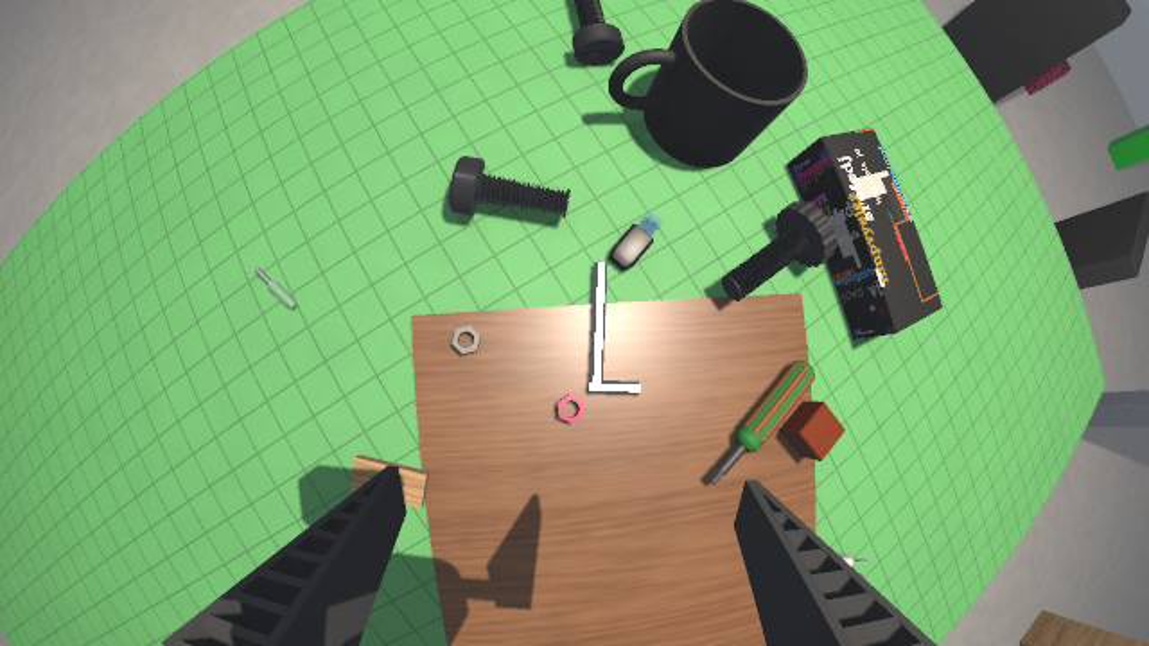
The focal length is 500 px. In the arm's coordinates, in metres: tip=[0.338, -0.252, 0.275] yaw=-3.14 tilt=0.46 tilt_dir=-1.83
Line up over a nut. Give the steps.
Nut: pixel (575, 417)
Spot straight below the gripper: (535, 429)
Offset right in the picture ≈ 0.024 m
Offset up in the picture ≈ 0.010 m
Picture right, in the arm's axes = (cos(yaw), sin(yaw)) = (cos(-3.14), sin(-3.14)) = (-1.000, -0.002)
Picture up, in the arm's axes = (-sin(yaw), cos(yaw)) = (0.002, -1.000)
Move = offset right * picture right + offset up * picture up = 0.024 * (-1.000, -0.002) + 0.010 * (0.002, -1.000) = (-0.024, -0.010) m
New position = tip + move = (0.338, -0.252) + (-0.024, -0.010) = (0.314, -0.262) m
Distance to move = sqrt((-0.024)^2 + (-0.010)^2) = 0.026 m
Already lined up (within 0.02 m)? 0.026 >= 0.02, so no
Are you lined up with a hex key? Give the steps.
Hex key: pixel (598, 341)
Spot straight below the gripper: (535, 429)
Offset right in the picture ≈ 0.037 m
Offset up in the picture ≈ 0.057 m
Picture right, in the arm's axes = (cos(yaw), sin(yaw)) = (cos(-3.14), sin(-3.14)) = (-1.000, -0.002)
Picture up, in the arm's axes = (-sin(yaw), cos(yaw)) = (0.002, -1.000)
Move = offset right * picture right + offset up * picture up = 0.037 * (-1.000, -0.002) + 0.057 * (0.002, -1.000) = (-0.037, -0.057) m
New position = tip + move = (0.338, -0.252) + (-0.037, -0.057) = (0.301, -0.309) m
Distance to move = sqrt((-0.037)^2 + (-0.057)^2) = 0.068 m
Lined up (within 0.02 m)? 0.068 >= 0.02, so no
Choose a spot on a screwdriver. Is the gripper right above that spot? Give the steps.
Screwdriver: pixel (767, 415)
Spot straight below the gripper: (535, 429)
Offset right in the picture ≈ 0.151 m
Offset up in the picture ≈ 0.013 m
Picture right, in the arm's axes = (cos(yaw), sin(yaw)) = (cos(-3.14), sin(-3.14)) = (-1.000, -0.002)
Picture up, in the arm's axes = (-sin(yaw), cos(yaw)) = (0.002, -1.000)
Move = offset right * picture right + offset up * picture up = 0.151 * (-1.000, -0.002) + 0.013 * (0.002, -1.000) = (-0.151, -0.013) m
New position = tip + move = (0.338, -0.252) + (-0.151, -0.013) = (0.187, -0.265) m
Distance to move = sqrt((-0.151)^2 + (-0.013)^2) = 0.152 m
Lined up (within 0.02 m)? 0.152 >= 0.02, so no
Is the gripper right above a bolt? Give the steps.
Bolt: pixel (498, 191)
Spot straight below the gripper: (535, 429)
Offset right in the picture ≈ -0.032 m
Offset up in the picture ≈ 0.147 m
Picture right, in the arm's axes = (cos(yaw), sin(yaw)) = (cos(-3.14), sin(-3.14)) = (-1.000, -0.002)
Picture up, in the arm's axes = (-sin(yaw), cos(yaw)) = (0.002, -1.000)
Move = offset right * picture right + offset up * picture up = -0.032 * (-1.000, -0.002) + 0.147 * (0.002, -1.000) = (0.032, -0.147) m
New position = tip + move = (0.338, -0.252) + (0.032, -0.147) = (0.370, -0.399) m
Distance to move = sqrt(0.032^2 + (-0.147)^2) = 0.150 m
Lined up (within 0.02 m)? 0.150 >= 0.02, so no
